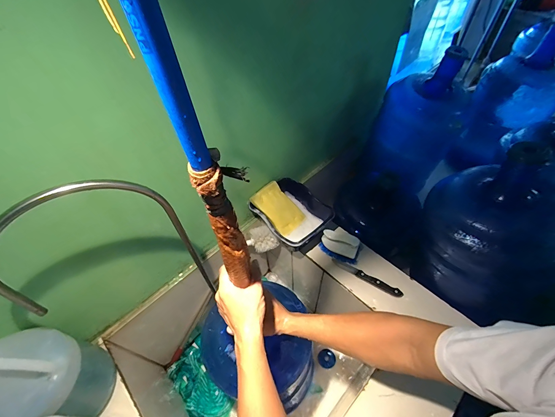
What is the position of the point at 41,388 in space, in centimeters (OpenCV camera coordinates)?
(-35.9, 27.4, 40.7)

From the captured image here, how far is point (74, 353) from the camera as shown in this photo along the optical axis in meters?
0.47

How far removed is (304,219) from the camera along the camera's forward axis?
2.559 ft

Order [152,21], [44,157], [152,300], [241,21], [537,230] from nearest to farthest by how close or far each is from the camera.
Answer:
[152,21], [44,157], [537,230], [152,300], [241,21]

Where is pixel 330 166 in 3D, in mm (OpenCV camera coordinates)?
(196, -155, 997)

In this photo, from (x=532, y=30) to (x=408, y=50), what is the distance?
488 mm

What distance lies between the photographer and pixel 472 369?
0.955ft

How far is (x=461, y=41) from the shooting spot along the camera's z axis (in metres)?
1.80

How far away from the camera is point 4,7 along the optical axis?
0.899 feet

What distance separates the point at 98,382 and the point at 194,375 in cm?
41.5

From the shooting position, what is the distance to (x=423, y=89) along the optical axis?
0.79m

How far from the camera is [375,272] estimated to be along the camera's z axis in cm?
67.7

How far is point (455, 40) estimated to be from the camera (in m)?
1.84

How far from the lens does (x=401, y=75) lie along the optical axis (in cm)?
137.7

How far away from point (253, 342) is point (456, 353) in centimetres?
26.1

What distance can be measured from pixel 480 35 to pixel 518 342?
2.17 meters

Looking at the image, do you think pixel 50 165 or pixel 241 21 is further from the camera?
pixel 241 21

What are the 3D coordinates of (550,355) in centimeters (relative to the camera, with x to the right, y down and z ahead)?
(24.0, 12.9, 23.5)

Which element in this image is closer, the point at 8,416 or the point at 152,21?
the point at 152,21

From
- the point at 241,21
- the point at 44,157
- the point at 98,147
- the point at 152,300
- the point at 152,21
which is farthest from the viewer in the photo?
the point at 241,21

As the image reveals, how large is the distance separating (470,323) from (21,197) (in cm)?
86.1

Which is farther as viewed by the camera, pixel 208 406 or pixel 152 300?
pixel 208 406

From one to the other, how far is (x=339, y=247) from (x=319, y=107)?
483mm
